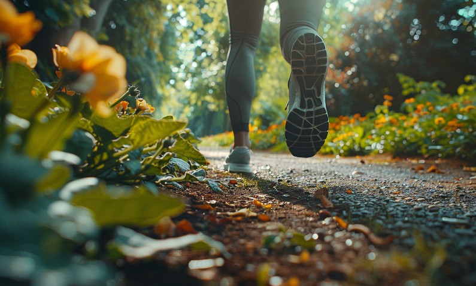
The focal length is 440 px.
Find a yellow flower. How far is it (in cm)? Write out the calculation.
Position in the image: (93, 70)
Endpoints: (69, 42), (116, 98)
Size in the image = √((116 − 69)² + (98 − 42)²) = 73 px
Real size ≈ 7.2 cm
Distance = focal length × real size ÷ size in the image = 440 × 7.2 ÷ 73 = 43.4 cm
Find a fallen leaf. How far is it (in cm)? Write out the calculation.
Position in the image: (370, 235)
Endpoints: (347, 225), (390, 242)
Size in the image = √((390 − 347)² + (242 − 225)²) = 46 px
Real size ≈ 5.3 cm
Distance = focal length × real size ÷ size in the image = 440 × 5.3 ÷ 46 = 50.7 cm
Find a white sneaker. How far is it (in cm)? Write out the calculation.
Position in the image: (238, 160)
Endpoints: (230, 172), (247, 147)
Size in the image = √((247 − 230)² + (172 − 147)²) = 30 px
Real size ≈ 8.7 cm
Distance = focal length × real size ÷ size in the image = 440 × 8.7 ÷ 30 = 127.6 cm
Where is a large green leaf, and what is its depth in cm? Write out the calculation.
Position in the image: (121, 203)
Endpoints: (61, 192), (182, 211)
Size in the image = √((182 − 61)² + (211 − 192)²) = 122 px
Real size ≈ 11.3 cm
Distance = focal length × real size ÷ size in the image = 440 × 11.3 ÷ 122 = 40.8 cm
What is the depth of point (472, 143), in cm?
174.1
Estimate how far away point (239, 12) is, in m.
1.22
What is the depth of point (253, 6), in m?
1.22
